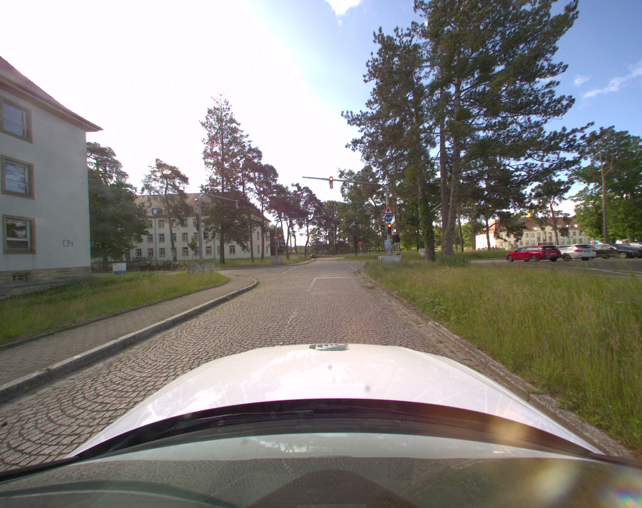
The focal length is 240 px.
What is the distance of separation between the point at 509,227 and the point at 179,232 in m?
69.2

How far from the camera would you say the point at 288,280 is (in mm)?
14386

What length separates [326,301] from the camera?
7.49 metres

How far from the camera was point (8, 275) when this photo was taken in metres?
14.0

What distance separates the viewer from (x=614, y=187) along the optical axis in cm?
5816

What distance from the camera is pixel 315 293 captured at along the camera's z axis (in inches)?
352

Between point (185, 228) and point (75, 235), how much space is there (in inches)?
1752

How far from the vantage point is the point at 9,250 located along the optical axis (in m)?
14.2

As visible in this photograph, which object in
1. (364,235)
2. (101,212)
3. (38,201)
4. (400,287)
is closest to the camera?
(400,287)

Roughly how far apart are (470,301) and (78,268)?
2509 cm

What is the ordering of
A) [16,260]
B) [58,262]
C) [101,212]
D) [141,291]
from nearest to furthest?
[141,291], [16,260], [58,262], [101,212]

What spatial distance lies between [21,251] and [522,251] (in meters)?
37.5

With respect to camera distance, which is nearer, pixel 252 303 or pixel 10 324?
pixel 10 324

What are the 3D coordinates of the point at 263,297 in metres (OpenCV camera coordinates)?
(-2.27, 1.62, 8.76)

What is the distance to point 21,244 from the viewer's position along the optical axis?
17112 mm

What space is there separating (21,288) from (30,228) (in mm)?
3745

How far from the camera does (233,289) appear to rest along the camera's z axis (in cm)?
1085

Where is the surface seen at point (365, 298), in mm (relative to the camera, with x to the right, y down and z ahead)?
(1361, 1514, 8124)

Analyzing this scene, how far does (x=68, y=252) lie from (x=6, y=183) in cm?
515

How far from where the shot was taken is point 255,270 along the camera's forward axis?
24533 mm

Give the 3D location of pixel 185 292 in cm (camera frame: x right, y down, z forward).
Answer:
(-543, 152, 929)

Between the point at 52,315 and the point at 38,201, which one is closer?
the point at 52,315

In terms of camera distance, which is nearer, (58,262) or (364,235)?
(58,262)
